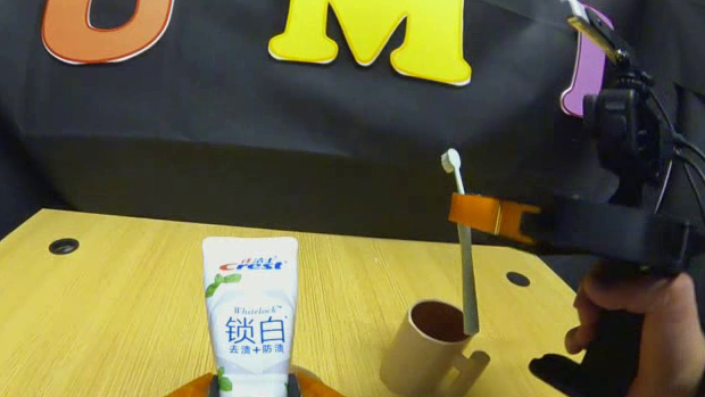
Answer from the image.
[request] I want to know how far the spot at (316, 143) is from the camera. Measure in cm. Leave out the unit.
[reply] 61.3
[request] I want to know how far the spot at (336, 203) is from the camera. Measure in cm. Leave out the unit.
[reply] 66.3
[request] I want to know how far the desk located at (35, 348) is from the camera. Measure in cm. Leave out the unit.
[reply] 24.2
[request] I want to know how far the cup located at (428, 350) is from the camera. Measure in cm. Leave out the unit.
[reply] 30.2
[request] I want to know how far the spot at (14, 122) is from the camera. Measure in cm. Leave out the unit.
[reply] 44.2
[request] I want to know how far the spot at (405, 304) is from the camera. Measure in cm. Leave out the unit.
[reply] 49.2
